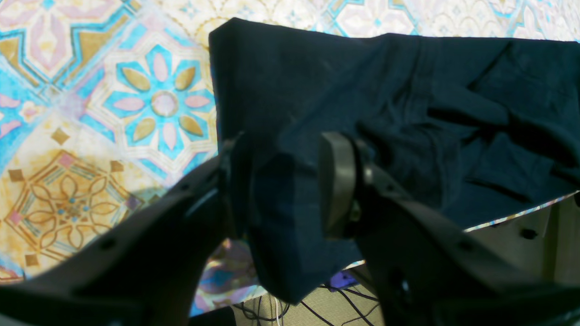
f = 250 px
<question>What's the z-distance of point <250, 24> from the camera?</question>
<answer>approximately 0.170 m</answer>
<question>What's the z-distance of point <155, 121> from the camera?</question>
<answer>approximately 0.171 m</answer>
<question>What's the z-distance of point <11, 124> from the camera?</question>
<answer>approximately 0.147 m</answer>
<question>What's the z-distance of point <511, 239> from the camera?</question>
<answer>approximately 1.430 m</answer>
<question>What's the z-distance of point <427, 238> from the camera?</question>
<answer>approximately 0.063 m</answer>
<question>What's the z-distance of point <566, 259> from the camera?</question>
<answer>approximately 1.466 m</answer>
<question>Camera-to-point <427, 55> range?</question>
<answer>approximately 0.214 m</answer>
